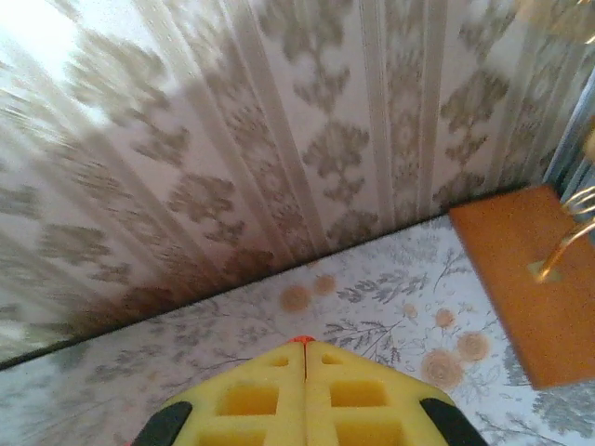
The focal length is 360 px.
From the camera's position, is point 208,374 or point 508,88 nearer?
point 508,88

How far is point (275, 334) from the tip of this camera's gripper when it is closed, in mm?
352

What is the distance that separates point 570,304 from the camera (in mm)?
362

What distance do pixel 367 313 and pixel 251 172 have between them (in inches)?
8.26

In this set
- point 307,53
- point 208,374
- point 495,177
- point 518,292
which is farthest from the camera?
point 495,177

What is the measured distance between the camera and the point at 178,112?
0.285 metres

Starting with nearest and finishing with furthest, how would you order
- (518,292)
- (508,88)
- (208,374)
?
(508,88) → (518,292) → (208,374)

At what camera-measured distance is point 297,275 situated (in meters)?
0.468

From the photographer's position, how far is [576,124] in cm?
40.4

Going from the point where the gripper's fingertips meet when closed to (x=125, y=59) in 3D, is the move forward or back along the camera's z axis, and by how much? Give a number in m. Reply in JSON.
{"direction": "forward", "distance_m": 0.152}

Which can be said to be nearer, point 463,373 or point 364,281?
point 463,373

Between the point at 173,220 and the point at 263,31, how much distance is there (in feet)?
0.686

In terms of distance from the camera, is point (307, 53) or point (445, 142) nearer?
point (307, 53)

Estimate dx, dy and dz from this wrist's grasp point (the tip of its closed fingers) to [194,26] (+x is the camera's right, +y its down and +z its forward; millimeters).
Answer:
(-72, -166, 147)

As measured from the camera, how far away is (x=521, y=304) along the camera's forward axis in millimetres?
375

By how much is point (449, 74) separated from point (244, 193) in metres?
0.221

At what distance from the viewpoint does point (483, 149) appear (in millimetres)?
409

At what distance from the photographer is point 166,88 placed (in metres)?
0.268

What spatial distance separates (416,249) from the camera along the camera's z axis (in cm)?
45.1

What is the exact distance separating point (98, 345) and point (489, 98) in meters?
0.550

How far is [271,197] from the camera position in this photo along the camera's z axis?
38.5cm

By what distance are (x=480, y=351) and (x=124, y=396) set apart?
1.336 ft

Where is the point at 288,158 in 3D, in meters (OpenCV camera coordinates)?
(-0.011, -0.062, 0.349)

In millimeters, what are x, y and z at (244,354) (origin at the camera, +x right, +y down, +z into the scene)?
(-65, 155, 426)

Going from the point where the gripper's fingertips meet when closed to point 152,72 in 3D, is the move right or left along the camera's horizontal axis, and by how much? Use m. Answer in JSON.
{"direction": "left", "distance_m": 0.106}

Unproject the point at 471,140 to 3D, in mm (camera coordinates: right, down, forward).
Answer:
(187, -89, 393)

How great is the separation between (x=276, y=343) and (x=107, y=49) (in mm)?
332
